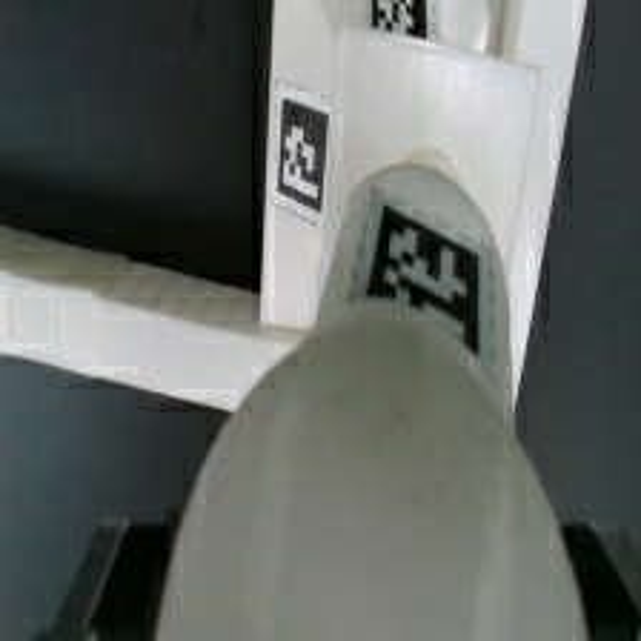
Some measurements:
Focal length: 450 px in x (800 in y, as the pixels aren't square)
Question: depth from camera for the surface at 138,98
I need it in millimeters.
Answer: About 194 millimeters.

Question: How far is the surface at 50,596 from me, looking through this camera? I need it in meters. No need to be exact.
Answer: About 0.25 meters.

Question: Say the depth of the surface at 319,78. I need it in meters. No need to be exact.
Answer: About 0.17 meters.

